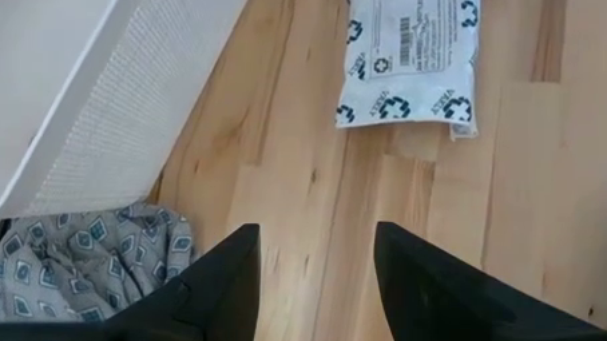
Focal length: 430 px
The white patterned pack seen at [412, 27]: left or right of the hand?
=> That's right.
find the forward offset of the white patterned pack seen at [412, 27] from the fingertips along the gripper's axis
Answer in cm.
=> Around 27.6 cm forward.
